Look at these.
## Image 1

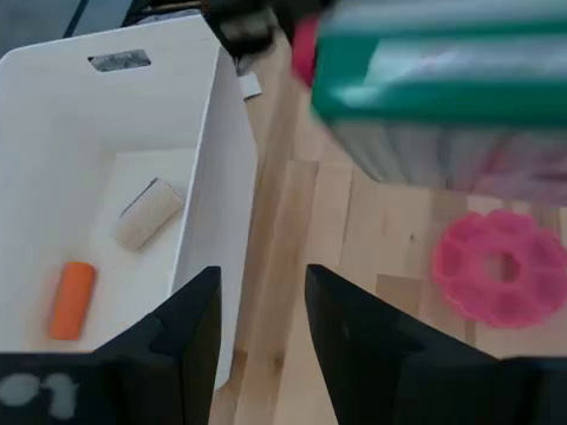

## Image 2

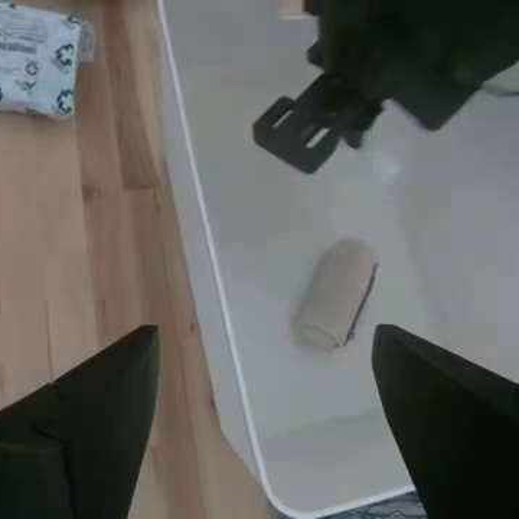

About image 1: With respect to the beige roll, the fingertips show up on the right side of the frame.
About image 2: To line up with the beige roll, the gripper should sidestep right.
